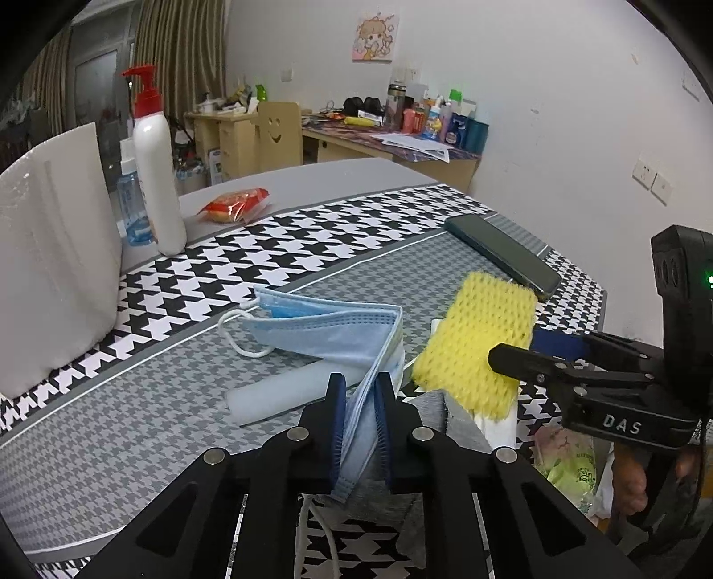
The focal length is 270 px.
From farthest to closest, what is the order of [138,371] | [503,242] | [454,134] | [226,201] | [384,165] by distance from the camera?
[454,134]
[384,165]
[503,242]
[226,201]
[138,371]

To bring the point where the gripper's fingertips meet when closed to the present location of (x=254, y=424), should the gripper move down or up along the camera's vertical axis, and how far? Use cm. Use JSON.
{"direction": "down", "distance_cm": 3.0}

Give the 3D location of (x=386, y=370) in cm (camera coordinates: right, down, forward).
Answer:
(1.3, 2.8, 12.5)

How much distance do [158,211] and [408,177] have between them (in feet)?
1.40

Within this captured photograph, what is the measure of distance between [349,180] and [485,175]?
84.2cm

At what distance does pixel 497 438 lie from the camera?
0.14 metres

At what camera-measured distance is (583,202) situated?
0.70m

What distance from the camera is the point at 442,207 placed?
0.38 m

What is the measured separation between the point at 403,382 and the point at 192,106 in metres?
3.77

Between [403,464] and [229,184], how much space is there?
0.44 m

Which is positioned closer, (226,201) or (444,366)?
(444,366)

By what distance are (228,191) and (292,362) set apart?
1.027 feet

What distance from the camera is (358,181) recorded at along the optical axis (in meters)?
0.41

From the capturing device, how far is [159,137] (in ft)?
0.50

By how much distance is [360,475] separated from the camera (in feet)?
0.34

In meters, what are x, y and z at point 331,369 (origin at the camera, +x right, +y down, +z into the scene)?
(-0.016, 0.035, 0.156)

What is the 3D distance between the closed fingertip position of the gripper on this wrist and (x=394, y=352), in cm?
2.3

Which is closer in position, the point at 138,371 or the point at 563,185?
the point at 138,371

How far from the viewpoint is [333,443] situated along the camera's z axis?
0.08 metres

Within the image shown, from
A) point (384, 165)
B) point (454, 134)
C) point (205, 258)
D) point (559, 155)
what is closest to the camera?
point (205, 258)

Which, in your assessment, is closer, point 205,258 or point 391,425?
point 391,425

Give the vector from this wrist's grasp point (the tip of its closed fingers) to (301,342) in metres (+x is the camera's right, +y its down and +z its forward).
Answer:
(-0.032, -0.016, 0.023)

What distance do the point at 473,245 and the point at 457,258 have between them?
40 millimetres

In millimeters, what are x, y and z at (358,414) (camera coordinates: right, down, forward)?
(0, 44, 110)

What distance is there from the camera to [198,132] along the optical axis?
186.5cm

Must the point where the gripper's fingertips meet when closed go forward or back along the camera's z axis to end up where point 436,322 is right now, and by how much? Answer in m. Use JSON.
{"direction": "forward", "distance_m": 0.072}

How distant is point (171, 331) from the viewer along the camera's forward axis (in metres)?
0.17
